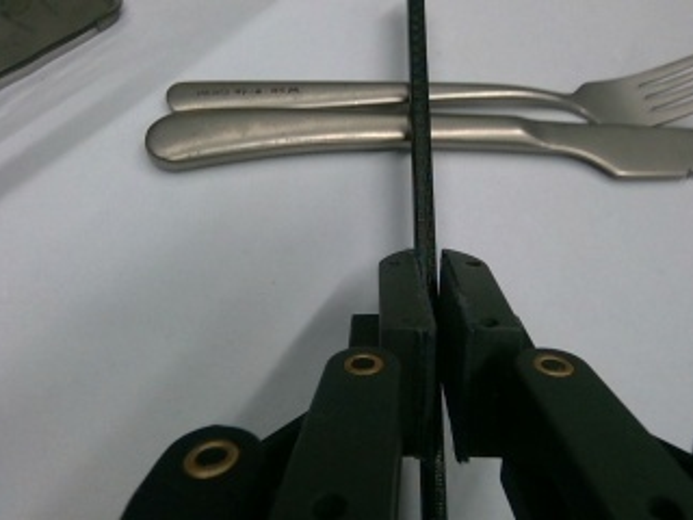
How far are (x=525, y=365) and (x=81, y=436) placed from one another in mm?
89

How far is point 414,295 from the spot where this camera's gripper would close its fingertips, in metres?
0.029

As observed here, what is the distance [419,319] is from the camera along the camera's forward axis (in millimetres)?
77

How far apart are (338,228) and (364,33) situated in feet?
0.276

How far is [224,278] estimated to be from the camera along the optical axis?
11.9cm

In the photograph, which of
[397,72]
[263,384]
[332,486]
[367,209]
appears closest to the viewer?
[332,486]

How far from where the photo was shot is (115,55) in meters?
0.154

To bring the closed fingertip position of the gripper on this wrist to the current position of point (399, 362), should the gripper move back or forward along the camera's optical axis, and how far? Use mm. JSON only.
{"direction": "back", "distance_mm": 36}

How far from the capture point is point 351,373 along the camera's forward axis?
2.66 inches

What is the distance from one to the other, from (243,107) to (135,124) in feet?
0.102

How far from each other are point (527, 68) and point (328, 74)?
0.239 ft

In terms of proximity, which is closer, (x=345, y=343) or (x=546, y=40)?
(x=345, y=343)

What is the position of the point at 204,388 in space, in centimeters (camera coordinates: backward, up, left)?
(-10.6, -2.8, 3.1)

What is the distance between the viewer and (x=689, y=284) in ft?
0.411

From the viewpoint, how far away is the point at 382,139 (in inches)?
5.51

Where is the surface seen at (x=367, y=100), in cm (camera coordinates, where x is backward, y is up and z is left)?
(-14.8, 5.0, -0.7)

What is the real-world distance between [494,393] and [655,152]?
119 mm

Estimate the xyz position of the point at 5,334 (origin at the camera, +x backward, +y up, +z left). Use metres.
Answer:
(-0.109, -0.016, 0.075)

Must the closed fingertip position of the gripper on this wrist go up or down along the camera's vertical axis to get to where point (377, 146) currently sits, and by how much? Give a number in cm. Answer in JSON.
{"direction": "up", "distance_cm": 4.2}

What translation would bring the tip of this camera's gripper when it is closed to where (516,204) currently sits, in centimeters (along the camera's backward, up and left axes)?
(-2.3, 2.4, -3.1)

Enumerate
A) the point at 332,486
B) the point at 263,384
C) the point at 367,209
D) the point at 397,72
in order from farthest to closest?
the point at 397,72
the point at 367,209
the point at 263,384
the point at 332,486

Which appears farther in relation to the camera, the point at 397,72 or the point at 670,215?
the point at 397,72

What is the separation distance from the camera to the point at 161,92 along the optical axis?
0.485ft

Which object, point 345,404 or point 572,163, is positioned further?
point 572,163

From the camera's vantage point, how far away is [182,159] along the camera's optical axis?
0.132 metres

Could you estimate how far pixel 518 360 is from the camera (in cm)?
6.9
